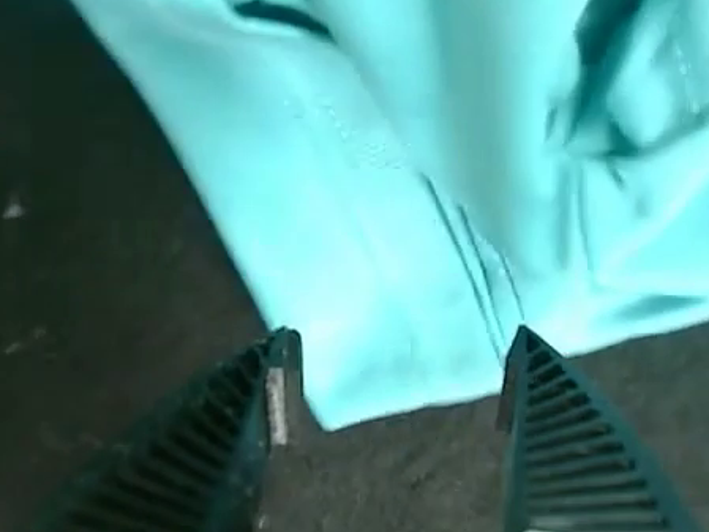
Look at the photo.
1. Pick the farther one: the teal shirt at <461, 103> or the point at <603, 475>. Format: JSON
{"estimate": "teal shirt at <461, 103>"}
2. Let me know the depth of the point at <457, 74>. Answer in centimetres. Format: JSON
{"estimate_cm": 13.4}
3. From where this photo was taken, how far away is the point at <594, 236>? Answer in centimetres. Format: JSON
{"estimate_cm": 14.6}
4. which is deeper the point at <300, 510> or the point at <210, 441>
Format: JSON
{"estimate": "point at <300, 510>"}
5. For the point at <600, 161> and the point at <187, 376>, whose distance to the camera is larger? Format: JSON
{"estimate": "point at <187, 376>"}
